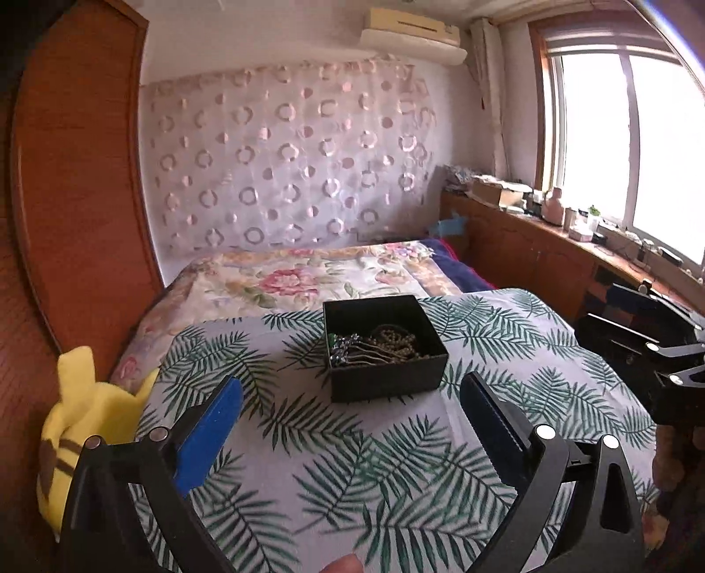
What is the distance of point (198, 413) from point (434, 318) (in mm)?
392

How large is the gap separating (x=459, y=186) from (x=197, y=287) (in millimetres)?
2021

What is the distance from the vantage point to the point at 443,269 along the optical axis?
1275 mm

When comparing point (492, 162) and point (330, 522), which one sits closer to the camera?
point (330, 522)

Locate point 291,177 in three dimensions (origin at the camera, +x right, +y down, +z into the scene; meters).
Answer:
(-0.461, -0.923, 1.869)

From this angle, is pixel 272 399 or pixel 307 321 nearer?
pixel 272 399

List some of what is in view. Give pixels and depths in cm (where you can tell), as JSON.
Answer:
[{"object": "floral cover", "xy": [309, 278], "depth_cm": 119.6}, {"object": "black open box", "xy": [384, 379], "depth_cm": 27.4}, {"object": "leaf-print tablecloth", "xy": [353, 463], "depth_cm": 22.4}, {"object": "yellow plush toy", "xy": [88, 423]}]

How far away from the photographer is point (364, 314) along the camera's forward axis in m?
0.374

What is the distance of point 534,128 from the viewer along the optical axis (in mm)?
1383

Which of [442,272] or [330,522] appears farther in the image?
[442,272]

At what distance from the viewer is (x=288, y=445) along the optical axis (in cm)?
23.9

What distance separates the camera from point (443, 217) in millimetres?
2204

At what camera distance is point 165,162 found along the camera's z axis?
1.525 meters

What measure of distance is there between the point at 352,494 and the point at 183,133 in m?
2.301

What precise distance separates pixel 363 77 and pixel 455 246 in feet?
4.953

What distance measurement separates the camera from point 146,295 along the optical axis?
0.971 m

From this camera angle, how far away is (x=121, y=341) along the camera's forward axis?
2.405 ft

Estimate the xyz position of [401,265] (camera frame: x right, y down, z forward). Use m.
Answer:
(0.242, -0.173, 1.326)
